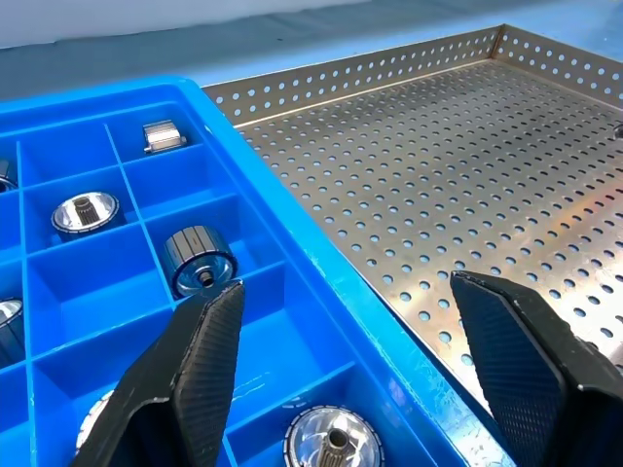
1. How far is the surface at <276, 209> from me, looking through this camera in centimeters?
That's 17.3 centimetres.
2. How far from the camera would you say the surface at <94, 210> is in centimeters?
Approximately 21.3 centimetres.
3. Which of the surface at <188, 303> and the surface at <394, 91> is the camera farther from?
the surface at <394, 91>
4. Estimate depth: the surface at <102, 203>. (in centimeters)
21.8 centimetres, roughly.
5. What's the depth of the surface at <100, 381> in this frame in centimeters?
It's 16.2 centimetres away.
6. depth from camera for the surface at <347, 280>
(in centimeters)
That's 14.4 centimetres.
